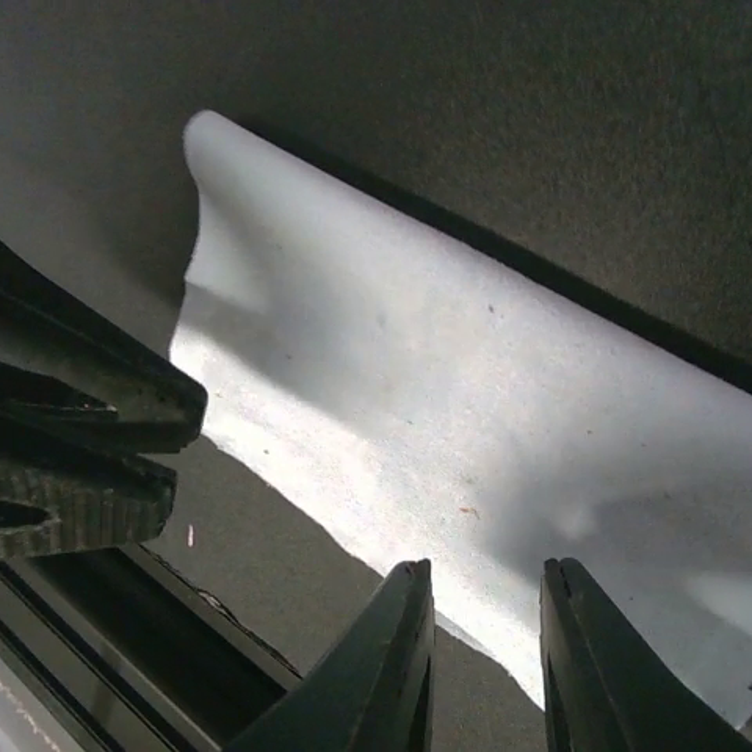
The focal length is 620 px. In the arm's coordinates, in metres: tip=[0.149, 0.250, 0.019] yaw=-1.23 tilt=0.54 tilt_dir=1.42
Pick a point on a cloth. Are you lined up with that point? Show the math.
Cloth: at (456, 419)
Spot straight below the gripper: (526, 552)
Error right in the picture ~ -0.013 m
Error up in the picture ~ 0.023 m
Picture right, in the arm's axes = (cos(yaw), sin(yaw)) = (cos(-1.23), sin(-1.23)) = (0.334, -0.942)
Picture up, in the arm's axes = (-sin(yaw), cos(yaw)) = (0.942, 0.334)
Move = error right * picture right + error up * picture up = -0.013 * (0.334, -0.942) + 0.023 * (0.942, 0.334) = (0.017, 0.020) m
New position = tip + move = (0.149, 0.250) + (0.017, 0.020) = (0.166, 0.270) m
Length of the move = sqrt(0.017**2 + 0.020**2) = 0.026 m
Lined up (within 0.02 m)? 0.026 >= 0.02, so no
